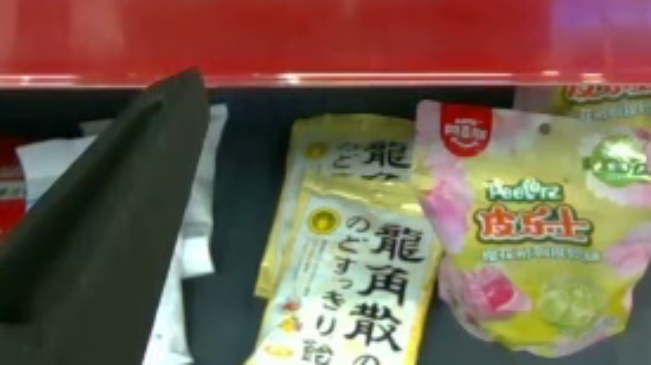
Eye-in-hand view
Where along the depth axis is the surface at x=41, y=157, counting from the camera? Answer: Approx. 708 mm.
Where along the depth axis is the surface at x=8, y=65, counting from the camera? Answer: Approx. 289 mm.
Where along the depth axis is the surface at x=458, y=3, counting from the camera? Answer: Approx. 248 mm.
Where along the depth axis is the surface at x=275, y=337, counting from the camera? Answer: Approx. 614 mm.
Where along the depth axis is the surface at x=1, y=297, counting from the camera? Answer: Approx. 88 mm.
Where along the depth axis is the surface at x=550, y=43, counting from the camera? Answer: Approx. 249 mm.
